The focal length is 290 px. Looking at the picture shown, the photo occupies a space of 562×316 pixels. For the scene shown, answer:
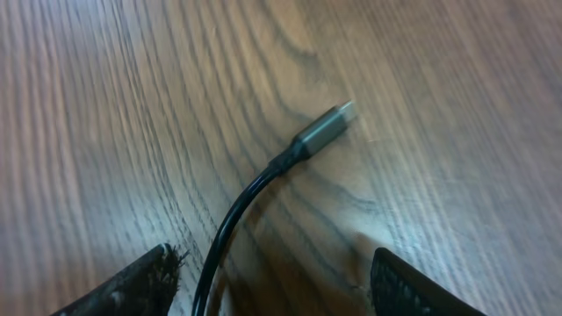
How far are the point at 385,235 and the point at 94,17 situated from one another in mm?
171

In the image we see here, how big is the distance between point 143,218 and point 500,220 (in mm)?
145

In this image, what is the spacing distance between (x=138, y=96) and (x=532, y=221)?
0.172m

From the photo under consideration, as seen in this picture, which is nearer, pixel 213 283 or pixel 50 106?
pixel 213 283

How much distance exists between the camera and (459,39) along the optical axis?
12.2cm

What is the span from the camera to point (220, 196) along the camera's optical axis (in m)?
0.121

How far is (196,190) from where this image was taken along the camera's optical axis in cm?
12.2

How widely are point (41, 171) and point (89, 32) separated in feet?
0.235

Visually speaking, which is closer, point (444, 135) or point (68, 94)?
point (444, 135)

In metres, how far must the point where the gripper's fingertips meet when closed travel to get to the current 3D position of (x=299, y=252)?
0.021

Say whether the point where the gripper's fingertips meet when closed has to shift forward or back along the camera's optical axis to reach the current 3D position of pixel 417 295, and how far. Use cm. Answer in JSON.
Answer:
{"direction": "back", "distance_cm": 2.8}

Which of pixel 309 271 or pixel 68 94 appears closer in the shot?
pixel 309 271

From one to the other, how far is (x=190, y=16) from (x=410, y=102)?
0.109 m

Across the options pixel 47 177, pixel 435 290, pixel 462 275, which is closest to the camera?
pixel 435 290

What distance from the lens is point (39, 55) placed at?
0.464ft

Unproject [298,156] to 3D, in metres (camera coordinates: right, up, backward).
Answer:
(0.008, 0.000, -0.115)

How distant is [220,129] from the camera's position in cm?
12.6

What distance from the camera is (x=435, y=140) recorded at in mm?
116

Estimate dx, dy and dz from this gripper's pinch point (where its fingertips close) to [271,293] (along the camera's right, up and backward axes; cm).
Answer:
(-0.3, -1.9, -1.7)

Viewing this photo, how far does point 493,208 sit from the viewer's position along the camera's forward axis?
4.32 inches

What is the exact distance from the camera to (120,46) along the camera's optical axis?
13.8cm

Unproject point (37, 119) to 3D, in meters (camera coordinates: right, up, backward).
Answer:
(-0.116, 0.018, -0.135)

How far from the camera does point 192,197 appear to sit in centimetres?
12.2

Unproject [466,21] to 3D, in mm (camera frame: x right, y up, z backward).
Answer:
(82, 59, -123)

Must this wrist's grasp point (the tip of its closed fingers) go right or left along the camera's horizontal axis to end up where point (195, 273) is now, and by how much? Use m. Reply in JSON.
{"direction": "left", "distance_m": 0.034}

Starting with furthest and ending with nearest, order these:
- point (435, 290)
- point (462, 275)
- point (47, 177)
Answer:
point (47, 177) → point (462, 275) → point (435, 290)

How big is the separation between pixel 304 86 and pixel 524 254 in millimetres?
107
